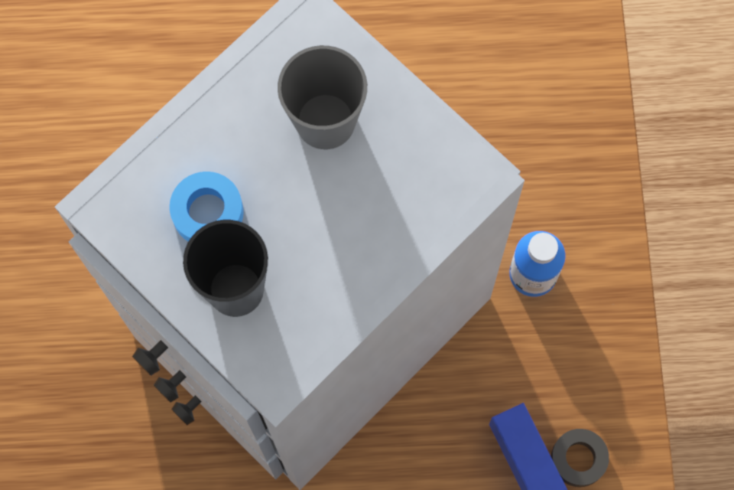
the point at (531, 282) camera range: 1.66 m
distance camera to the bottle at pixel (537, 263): 1.63 m
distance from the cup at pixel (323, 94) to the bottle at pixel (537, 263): 0.40 m
